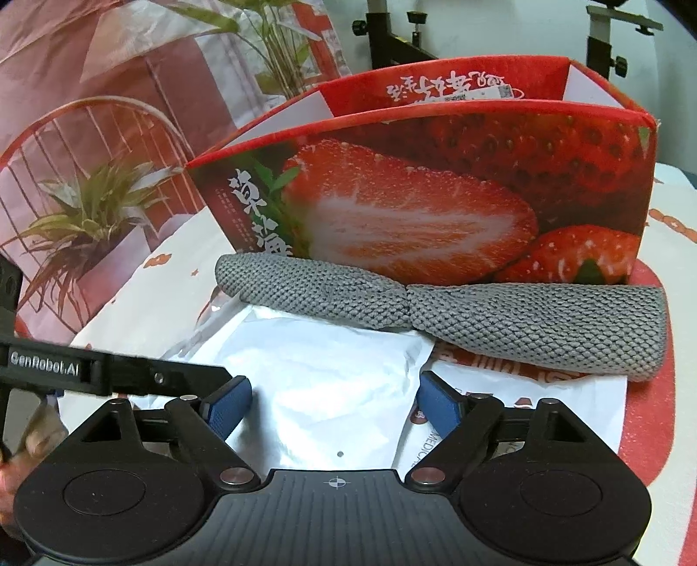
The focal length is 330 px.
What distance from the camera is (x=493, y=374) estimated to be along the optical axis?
5.79 inches

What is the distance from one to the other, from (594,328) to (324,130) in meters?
0.162

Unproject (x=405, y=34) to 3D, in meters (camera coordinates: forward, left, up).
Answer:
(0.651, -0.196, 0.744)

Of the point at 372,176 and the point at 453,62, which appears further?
the point at 453,62

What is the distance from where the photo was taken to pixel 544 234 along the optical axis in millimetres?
131

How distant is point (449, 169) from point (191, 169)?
0.626 ft

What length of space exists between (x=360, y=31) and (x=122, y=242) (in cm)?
80.5

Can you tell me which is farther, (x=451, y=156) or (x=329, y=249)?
(x=329, y=249)

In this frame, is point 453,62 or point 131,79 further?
point 131,79

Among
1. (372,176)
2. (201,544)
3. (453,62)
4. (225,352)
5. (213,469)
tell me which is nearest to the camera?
(201,544)

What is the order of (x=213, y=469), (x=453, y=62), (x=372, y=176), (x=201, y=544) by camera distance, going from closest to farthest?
(x=201, y=544) → (x=213, y=469) → (x=372, y=176) → (x=453, y=62)

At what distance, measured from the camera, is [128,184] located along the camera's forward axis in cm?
40.6

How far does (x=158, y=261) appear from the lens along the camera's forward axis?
1.433 ft

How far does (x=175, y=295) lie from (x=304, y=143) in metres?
0.259

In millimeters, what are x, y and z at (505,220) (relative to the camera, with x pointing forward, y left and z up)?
(138, -82, 40)

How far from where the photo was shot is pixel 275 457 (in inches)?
5.57

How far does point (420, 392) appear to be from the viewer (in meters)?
0.140

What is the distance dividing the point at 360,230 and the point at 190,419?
0.144 meters

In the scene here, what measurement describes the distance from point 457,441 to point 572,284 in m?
0.121

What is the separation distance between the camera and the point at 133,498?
4.5 centimetres

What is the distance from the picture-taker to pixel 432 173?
0.459ft

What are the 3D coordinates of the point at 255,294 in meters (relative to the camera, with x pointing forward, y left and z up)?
(0.217, 0.054, 0.007)

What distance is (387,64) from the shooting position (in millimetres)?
714
